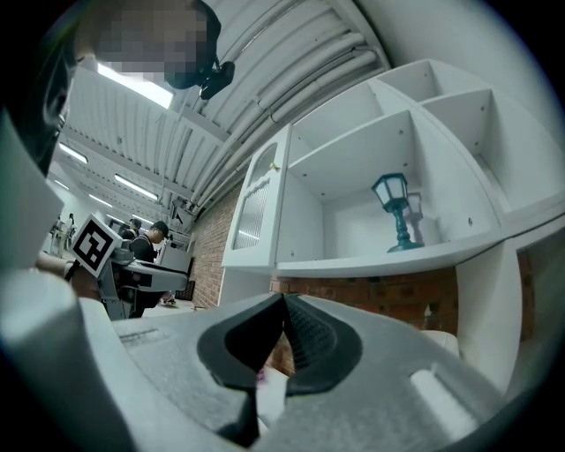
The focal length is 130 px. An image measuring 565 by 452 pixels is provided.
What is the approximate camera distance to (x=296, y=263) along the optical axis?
0.268 metres

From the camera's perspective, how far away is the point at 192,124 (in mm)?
1241

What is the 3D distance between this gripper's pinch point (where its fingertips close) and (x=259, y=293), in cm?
53.9

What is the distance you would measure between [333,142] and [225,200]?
200.2 centimetres

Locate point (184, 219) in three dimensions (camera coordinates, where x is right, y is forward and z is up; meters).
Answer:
(-2.779, 3.248, 0.188)

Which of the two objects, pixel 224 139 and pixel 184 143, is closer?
pixel 224 139

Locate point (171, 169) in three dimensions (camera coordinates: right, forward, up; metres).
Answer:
(-2.351, 2.216, 1.184)

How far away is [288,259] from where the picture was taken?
0.339 meters

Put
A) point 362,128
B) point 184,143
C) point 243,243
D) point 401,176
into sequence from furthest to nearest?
point 184,143 → point 243,243 → point 362,128 → point 401,176

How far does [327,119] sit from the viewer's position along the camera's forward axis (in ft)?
1.642

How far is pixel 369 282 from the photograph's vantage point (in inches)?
15.75

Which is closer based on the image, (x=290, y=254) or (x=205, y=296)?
(x=290, y=254)

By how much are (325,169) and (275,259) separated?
326mm

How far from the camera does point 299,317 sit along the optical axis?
0.083m

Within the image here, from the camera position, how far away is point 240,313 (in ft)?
0.232

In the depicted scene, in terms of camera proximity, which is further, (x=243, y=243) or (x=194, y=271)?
(x=194, y=271)

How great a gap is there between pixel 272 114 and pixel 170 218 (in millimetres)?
4351

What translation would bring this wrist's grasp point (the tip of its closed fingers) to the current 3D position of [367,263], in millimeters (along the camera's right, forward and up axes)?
(130, 66, -2)

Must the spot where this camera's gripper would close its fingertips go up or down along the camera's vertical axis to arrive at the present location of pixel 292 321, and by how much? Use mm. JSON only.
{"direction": "down", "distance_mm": 21}

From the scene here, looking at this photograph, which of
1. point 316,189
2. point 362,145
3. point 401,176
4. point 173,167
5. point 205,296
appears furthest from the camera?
point 173,167

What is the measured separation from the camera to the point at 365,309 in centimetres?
37.4

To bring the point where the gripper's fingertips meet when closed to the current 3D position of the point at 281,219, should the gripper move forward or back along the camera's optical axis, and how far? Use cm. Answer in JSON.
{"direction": "forward", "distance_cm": 24.8}

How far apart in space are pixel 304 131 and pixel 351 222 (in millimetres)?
487

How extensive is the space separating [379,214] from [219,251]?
4.967 ft

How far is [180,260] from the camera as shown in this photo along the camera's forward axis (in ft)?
6.825

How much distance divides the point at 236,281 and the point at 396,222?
55.7cm

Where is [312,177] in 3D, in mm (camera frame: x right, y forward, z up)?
(105, 455, 172)
